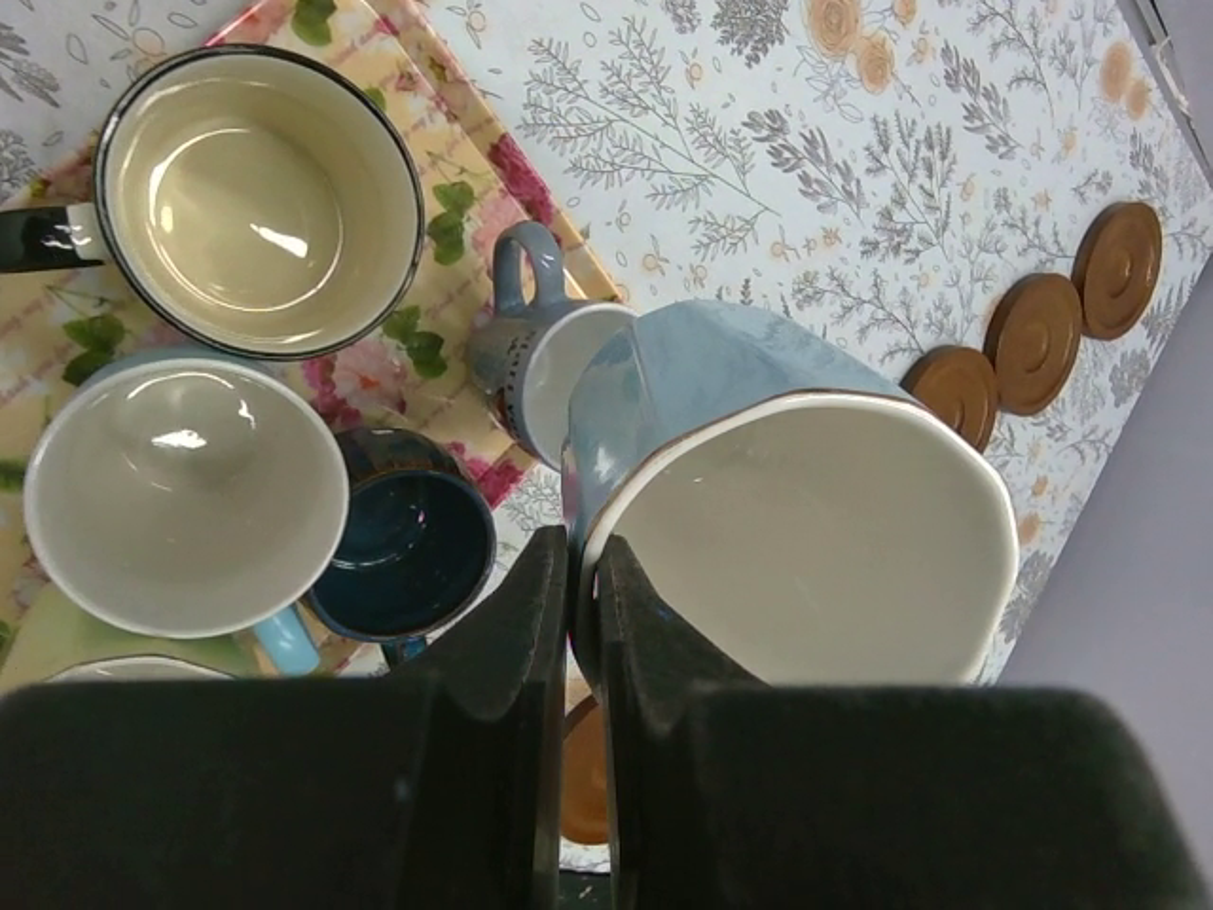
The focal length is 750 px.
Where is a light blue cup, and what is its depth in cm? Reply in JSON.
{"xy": [186, 488], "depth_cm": 28.7}
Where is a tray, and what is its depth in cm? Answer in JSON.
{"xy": [381, 46], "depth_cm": 29.8}
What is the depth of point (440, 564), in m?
0.327
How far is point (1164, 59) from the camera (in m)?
0.578
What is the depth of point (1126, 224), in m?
0.585
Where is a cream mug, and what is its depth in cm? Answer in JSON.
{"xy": [254, 207], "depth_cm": 28.5}
